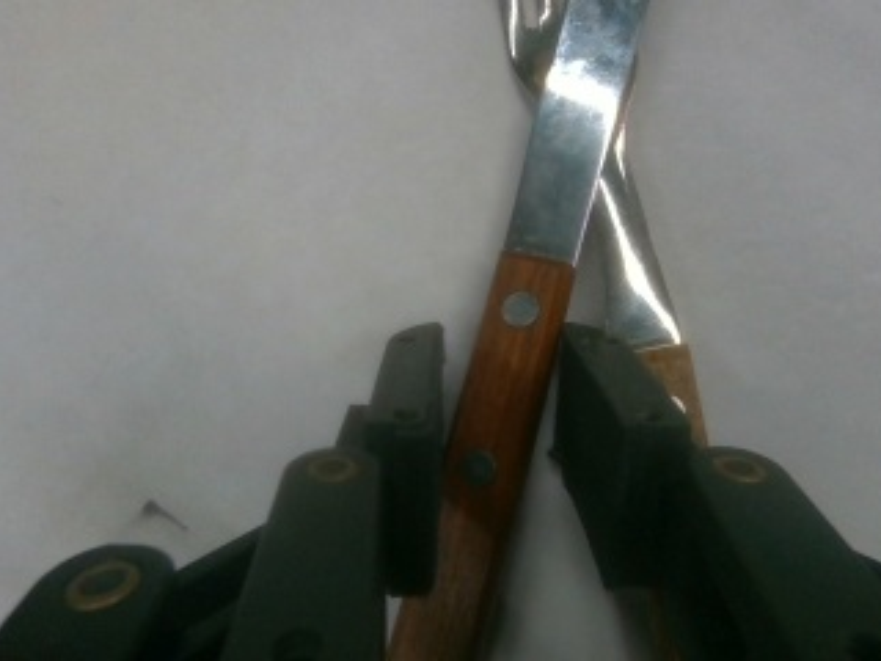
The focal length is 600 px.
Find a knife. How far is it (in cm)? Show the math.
Position in the image: (441, 618)
Opposite edges: (482, 320), (556, 340)
Span in the image = sqrt((556 - 482)**2 + (340 - 320)**2) = 77 px
True span ~ 1.1 cm
Distance from the camera = focal length * true span / span in the image = 600 * 1.1 / 77 = 8.6 cm
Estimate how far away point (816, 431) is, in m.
0.109
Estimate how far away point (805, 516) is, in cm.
5.9
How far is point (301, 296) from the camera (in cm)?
11.5
